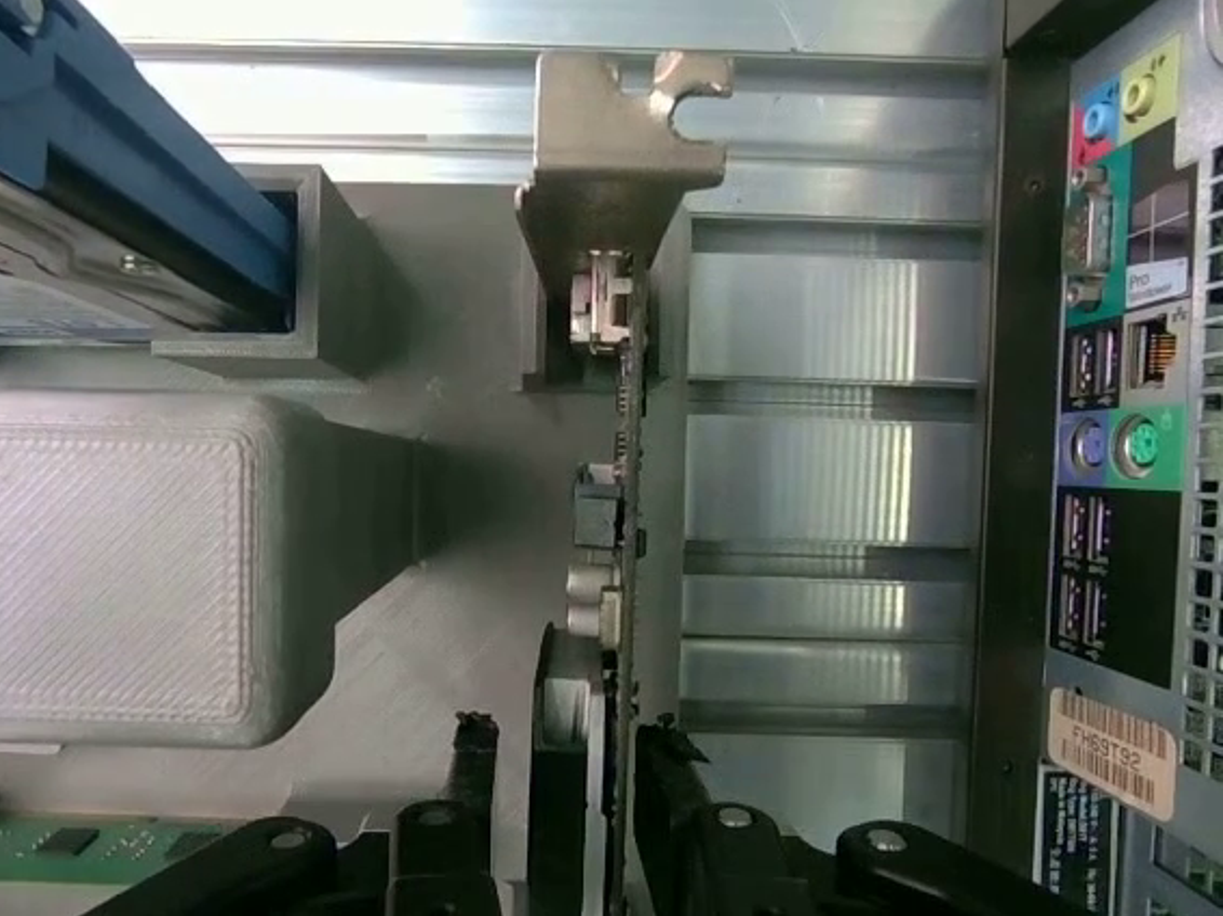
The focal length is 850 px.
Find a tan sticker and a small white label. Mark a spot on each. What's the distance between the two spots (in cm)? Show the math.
Tan sticker: at (1105, 750), depth ≈ 17.3 cm
Small white label: at (1154, 284), depth ≈ 16.3 cm
Offset across the image ≈ 9.4 cm
Depth offset = 17.3 - 16.3 = 1.0 cm
Distance = √(offset across the image² + depth offset²) = √(9.4² + 1.0²) = 9.5 cm
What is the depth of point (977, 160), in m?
0.207
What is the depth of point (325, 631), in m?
0.076
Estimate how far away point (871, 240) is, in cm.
20.9
